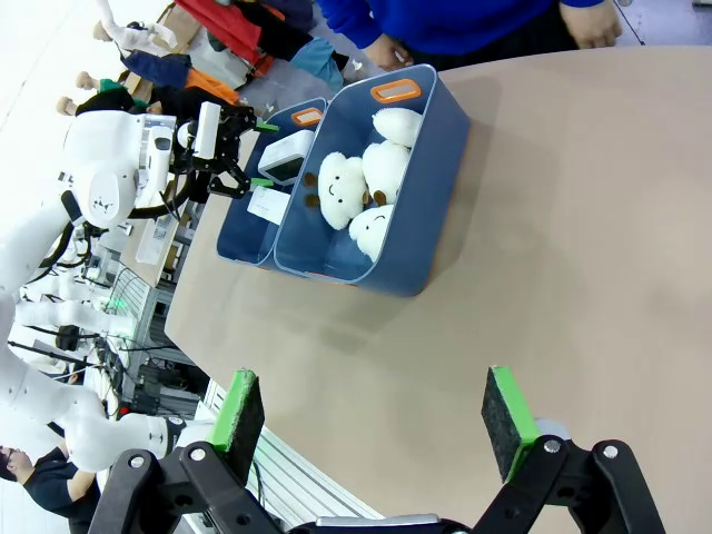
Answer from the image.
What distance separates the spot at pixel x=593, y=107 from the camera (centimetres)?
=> 36.4 centimeters
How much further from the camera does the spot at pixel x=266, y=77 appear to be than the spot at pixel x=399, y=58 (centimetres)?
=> 286.6 centimeters
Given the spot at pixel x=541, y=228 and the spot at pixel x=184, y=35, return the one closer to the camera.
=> the spot at pixel x=541, y=228
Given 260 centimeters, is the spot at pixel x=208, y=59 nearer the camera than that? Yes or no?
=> no
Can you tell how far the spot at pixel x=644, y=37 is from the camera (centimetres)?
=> 108.7 centimeters
